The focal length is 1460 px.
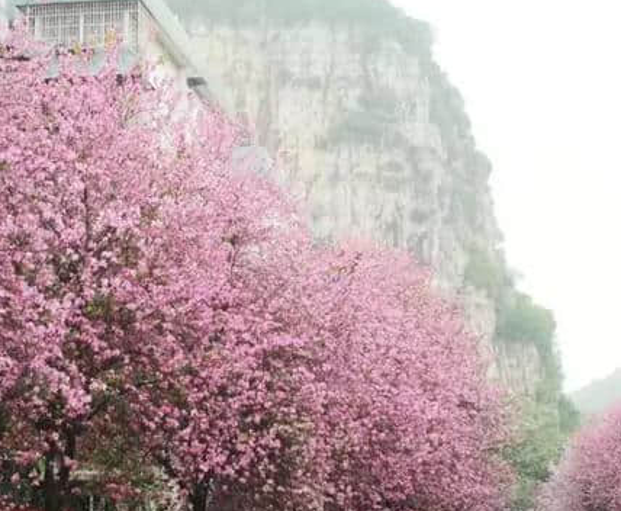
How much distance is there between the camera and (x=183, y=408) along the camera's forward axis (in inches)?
1190

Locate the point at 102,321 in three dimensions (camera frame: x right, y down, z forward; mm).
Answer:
(-3768, 1195, 26422)

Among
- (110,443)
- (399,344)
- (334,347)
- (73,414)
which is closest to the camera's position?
(73,414)

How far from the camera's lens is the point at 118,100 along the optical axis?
31.0 m

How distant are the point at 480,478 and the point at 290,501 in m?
26.7

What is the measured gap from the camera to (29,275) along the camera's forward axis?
25206mm

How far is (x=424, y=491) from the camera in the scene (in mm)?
52153

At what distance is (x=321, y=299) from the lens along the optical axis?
36.4 metres

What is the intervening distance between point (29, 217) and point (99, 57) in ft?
83.0

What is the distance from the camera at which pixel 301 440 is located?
116 feet

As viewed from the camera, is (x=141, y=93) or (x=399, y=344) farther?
(x=399, y=344)

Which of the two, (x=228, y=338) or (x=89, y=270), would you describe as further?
(x=228, y=338)

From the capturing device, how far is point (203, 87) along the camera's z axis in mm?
60513

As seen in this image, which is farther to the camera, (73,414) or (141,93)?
(141,93)

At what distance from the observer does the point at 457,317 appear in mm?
68256

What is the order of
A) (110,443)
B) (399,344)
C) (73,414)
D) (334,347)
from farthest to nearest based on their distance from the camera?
(399,344), (334,347), (110,443), (73,414)

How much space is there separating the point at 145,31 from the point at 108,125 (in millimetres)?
25270

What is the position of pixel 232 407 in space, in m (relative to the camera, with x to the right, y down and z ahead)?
(-1.67, 3.27, 31.41)

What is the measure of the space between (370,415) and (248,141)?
8.84 m

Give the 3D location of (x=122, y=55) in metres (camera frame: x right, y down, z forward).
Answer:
(-6.18, -6.56, 48.30)

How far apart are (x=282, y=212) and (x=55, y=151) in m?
13.6

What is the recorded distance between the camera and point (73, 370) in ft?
79.3

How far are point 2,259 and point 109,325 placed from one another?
574 centimetres
